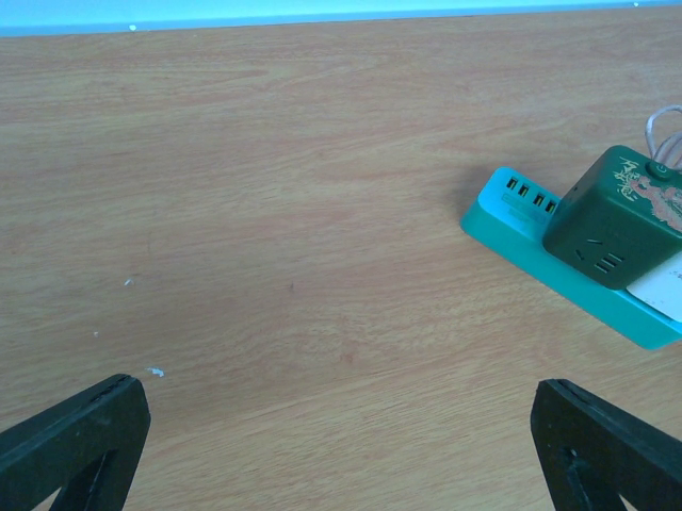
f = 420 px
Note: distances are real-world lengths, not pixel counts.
Q: How far from pixel column 366, row 318 is pixel column 582, row 265? Answer in a sentence.
A: The distance is about 14.0 centimeters.
Q: Quick one: depth of pixel column 366, row 318? Tell me briefly.
A: Looks like 26.5 centimeters.
Q: Is pixel column 602, row 406 at less than 4.1 centimeters from the camera? Yes or no?
A: No.
Q: Range to pixel column 205, row 148? Tell me briefly.
A: Around 31.4 centimeters.
Q: Please tell me the depth of pixel column 582, row 265 as seen from the camera. Answer in a sentence.
A: I'd say 26.1 centimeters.
Q: Estimate the camera's range to pixel column 41, row 327. Tell me briefly.
A: 23.5 centimeters or so.
Q: Let me know the depth of pixel column 124, row 205. Tell me briefly.
A: Somewhere near 28.1 centimeters.
